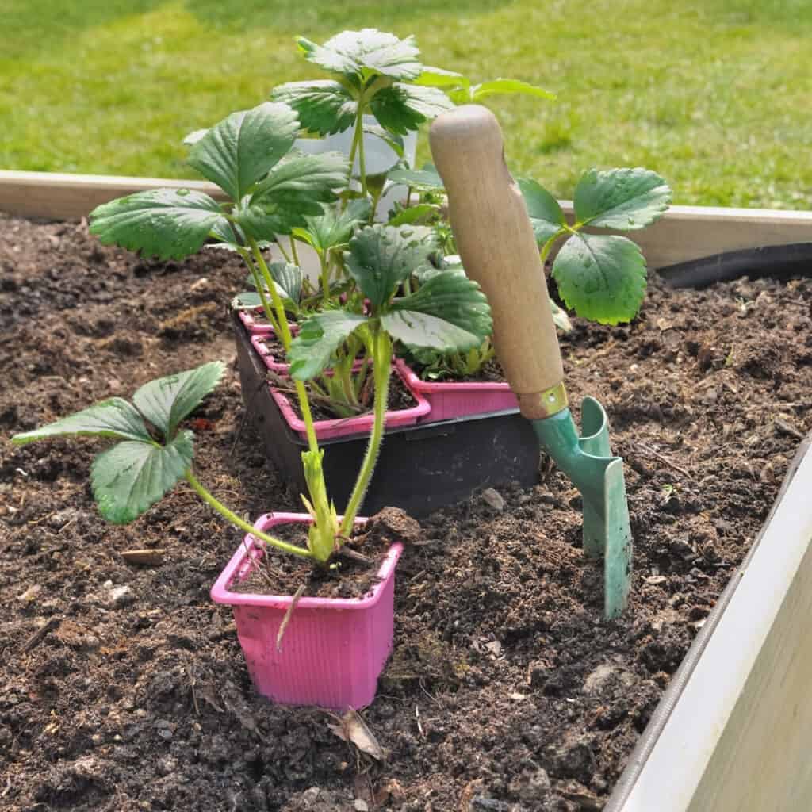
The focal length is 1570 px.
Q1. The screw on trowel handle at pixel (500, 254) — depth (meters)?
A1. Approximately 0.580 meters.

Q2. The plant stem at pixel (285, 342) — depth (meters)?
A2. Approximately 0.621 meters.

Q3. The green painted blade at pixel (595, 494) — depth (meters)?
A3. Approximately 0.636 meters.

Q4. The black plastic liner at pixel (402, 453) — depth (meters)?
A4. Approximately 0.699 meters.

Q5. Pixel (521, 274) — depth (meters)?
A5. Approximately 0.586 meters.

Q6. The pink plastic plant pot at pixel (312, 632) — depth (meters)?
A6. Approximately 0.596 meters.

